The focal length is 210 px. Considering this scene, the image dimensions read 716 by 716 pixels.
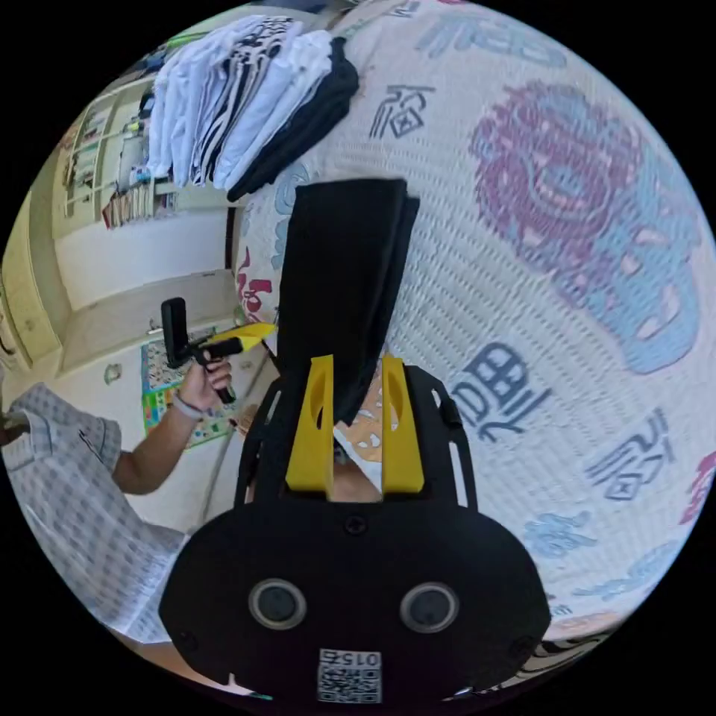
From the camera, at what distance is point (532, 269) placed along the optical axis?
0.103 m

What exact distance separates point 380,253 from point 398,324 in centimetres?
7.0

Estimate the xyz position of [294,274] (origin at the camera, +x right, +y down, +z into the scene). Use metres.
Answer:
(-0.089, -0.126, 0.277)

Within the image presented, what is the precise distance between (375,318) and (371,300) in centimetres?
1.9

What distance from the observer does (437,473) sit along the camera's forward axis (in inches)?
2.40

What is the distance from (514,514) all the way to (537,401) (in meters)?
0.146

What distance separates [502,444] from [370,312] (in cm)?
18.0

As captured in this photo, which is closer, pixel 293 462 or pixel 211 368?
pixel 293 462

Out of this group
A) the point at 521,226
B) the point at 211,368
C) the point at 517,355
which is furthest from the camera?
the point at 211,368

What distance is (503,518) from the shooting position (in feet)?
0.552

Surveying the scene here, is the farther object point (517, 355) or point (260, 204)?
point (260, 204)

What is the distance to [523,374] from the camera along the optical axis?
0.430 feet

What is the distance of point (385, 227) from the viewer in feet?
0.548

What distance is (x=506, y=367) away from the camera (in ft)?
0.459

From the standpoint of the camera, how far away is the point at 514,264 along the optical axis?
111 millimetres

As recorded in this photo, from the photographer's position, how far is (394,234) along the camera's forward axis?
16.6cm

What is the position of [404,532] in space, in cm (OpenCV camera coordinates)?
(1.2, 4.3, 4.2)

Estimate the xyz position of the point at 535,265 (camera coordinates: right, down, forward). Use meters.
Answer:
(0.119, -0.064, 0.101)

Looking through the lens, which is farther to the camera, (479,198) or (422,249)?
(422,249)

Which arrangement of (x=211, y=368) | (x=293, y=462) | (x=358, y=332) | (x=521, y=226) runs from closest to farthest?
(x=293, y=462)
(x=521, y=226)
(x=358, y=332)
(x=211, y=368)

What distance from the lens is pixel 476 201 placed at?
0.112 meters

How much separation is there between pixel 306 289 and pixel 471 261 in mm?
204

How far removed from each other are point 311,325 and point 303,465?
0.778ft
